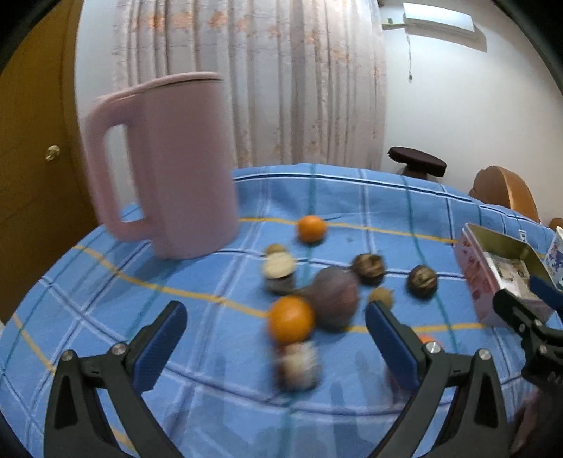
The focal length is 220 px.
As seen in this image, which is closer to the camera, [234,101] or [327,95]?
[234,101]

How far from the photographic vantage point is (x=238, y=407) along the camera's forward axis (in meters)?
0.116

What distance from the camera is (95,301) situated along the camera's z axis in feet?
0.584

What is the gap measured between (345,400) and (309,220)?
0.201m

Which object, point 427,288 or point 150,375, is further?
point 427,288

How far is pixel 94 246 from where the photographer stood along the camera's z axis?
0.739 feet

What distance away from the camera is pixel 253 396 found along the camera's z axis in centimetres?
12.4

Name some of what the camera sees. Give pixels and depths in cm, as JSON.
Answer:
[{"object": "smaller orange", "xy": [311, 228], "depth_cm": 26.0}, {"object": "table", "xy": [105, 310], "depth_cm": 17.4}, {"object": "pink jug", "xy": [169, 165], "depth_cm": 19.0}, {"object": "large purple fruit", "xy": [335, 296], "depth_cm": 15.2}]

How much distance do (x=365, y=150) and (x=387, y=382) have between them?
2172mm

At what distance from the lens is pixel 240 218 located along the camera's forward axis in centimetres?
32.7

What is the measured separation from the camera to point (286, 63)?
2.887 feet

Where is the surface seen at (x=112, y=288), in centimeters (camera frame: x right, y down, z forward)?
(-19.5, 5.6, 20.0)

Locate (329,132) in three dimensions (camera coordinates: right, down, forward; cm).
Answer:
(38.7, -77.1, 135.4)

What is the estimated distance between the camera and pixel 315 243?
271 millimetres

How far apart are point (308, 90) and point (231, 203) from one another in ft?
3.744

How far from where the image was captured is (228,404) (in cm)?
11.8

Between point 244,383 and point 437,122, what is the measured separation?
2649 mm

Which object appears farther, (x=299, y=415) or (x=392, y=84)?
(x=392, y=84)
